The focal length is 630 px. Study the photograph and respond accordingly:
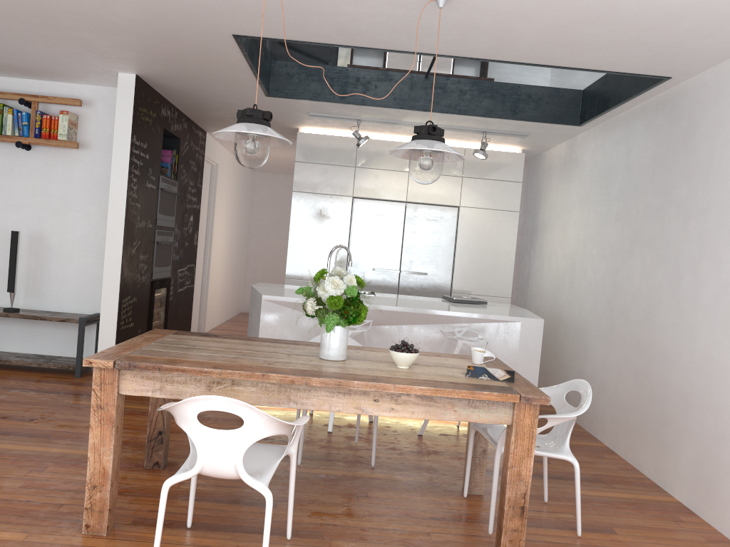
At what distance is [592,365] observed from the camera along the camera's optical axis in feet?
16.5

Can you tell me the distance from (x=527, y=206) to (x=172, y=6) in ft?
16.0

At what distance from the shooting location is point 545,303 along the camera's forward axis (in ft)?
20.8

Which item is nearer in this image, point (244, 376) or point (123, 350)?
point (244, 376)

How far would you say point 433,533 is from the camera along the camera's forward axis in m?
2.90

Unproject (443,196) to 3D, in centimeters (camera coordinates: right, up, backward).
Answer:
(83, 80, -664)

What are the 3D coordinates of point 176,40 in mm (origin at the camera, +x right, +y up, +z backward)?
(-1210, 1499, -4058)

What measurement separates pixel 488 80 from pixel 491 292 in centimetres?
228

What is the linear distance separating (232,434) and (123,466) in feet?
4.79

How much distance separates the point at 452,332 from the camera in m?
4.80

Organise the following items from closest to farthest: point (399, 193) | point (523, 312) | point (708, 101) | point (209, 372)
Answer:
1. point (209, 372)
2. point (708, 101)
3. point (523, 312)
4. point (399, 193)

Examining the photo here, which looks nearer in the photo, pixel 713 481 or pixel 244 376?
pixel 244 376

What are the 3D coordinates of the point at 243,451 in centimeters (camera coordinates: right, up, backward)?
(-44, -64, -228)

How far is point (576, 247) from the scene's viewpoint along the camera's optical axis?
18.4 feet

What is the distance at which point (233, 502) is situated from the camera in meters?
3.05

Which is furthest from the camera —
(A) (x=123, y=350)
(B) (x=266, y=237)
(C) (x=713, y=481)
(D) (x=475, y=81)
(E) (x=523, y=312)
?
(B) (x=266, y=237)

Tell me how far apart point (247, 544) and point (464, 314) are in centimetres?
259

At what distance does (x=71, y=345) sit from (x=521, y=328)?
12.8 feet

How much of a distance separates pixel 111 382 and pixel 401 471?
1813 mm

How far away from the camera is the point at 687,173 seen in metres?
3.83

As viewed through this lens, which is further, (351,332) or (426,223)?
(426,223)

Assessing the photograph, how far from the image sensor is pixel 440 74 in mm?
5330

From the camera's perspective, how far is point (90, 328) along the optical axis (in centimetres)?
563
